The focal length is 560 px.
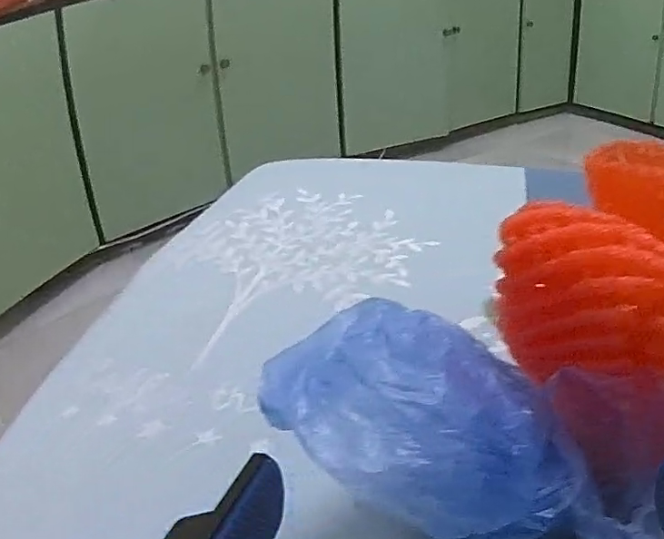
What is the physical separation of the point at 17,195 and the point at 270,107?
2.646 feet

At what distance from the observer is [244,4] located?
1500 millimetres

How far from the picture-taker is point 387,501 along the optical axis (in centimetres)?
13.2

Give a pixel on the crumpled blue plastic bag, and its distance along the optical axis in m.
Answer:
(424, 434), 0.136 m

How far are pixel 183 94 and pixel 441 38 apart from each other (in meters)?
0.986

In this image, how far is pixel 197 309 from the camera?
34.3 cm

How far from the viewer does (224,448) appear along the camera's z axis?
240 mm

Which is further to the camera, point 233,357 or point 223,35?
point 223,35

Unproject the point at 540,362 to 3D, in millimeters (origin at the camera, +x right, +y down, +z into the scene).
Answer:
(65, 29, 164)

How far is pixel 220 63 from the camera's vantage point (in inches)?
60.64

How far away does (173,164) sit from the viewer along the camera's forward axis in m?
1.585

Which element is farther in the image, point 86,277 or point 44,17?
point 86,277

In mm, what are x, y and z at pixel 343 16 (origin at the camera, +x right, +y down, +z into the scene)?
(3, -819, 1686)

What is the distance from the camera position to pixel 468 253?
0.366m

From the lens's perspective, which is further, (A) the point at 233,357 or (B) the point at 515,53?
(B) the point at 515,53

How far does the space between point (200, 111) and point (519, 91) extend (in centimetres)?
141.9

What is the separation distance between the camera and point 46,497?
0.729 feet

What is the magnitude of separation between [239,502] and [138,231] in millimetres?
1617
